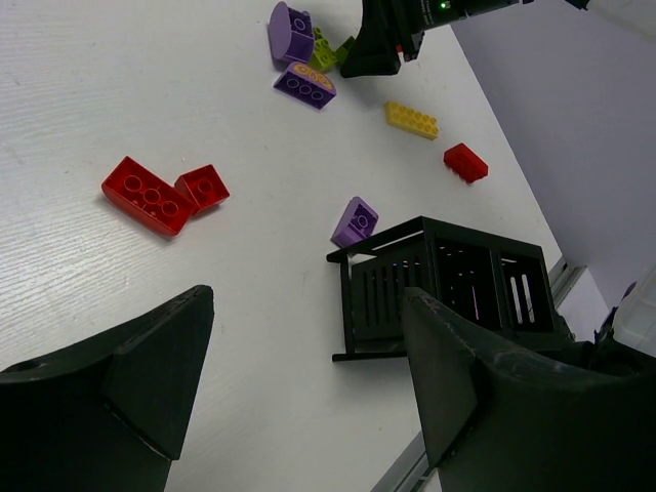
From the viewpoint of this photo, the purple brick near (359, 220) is 44.2 cm away.
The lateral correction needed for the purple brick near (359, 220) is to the right.
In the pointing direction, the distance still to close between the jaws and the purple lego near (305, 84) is 33.3 cm.
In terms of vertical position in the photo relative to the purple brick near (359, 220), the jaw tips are further down.
